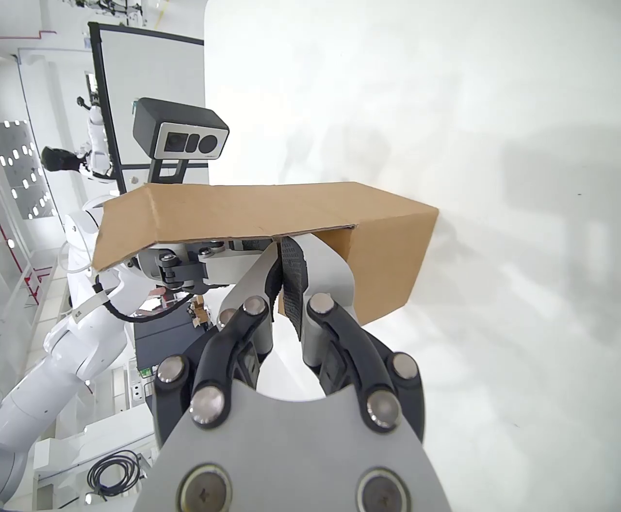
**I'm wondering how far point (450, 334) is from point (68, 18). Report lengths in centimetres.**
Best guess: 723.2cm.

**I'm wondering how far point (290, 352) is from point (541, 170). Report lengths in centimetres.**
Best guess: 38.6cm.

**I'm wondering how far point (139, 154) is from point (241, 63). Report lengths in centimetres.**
Best guess: 57.3cm.

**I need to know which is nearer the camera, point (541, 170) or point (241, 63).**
Point (541, 170) is the nearer one.

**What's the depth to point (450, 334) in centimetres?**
The depth is 15.9cm.

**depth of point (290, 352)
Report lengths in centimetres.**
39.2cm, roughly.

